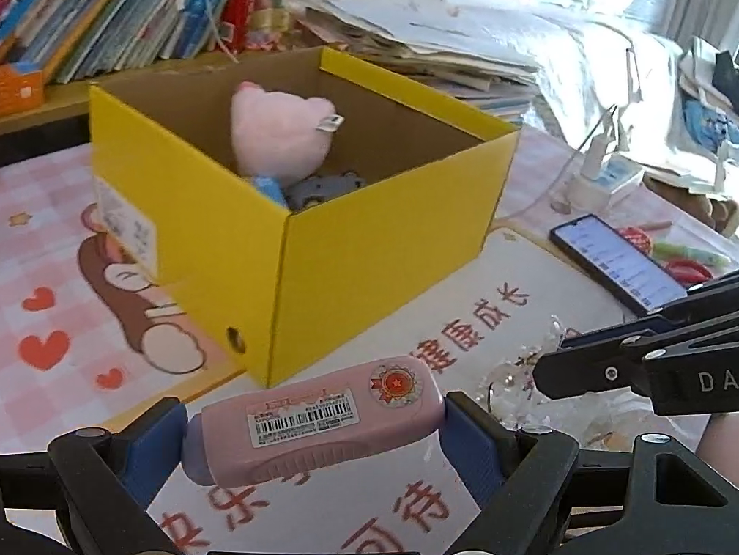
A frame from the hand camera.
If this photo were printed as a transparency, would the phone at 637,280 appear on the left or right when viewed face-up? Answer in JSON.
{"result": "right"}
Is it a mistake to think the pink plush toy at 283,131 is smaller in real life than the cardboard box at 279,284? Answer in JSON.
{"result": "no"}
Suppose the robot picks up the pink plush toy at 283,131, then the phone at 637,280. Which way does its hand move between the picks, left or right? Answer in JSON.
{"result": "right"}
